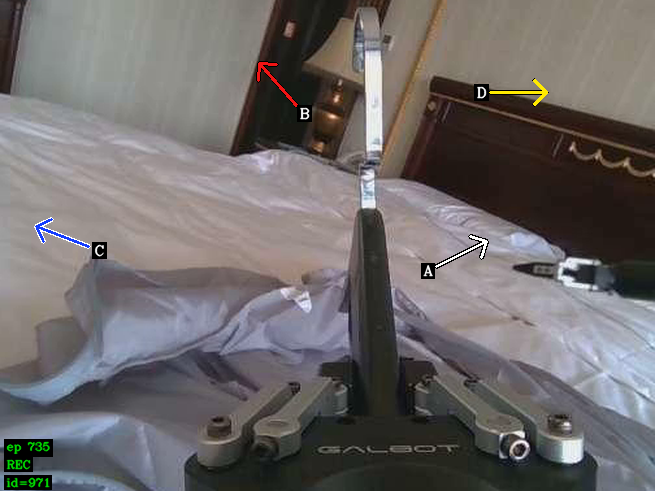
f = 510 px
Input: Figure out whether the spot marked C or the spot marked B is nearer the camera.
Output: The spot marked C
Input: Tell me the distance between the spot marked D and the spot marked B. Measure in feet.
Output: 7.7 feet
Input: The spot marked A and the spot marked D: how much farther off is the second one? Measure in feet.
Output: 2.6 feet
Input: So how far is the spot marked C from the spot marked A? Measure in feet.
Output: 3.7 feet
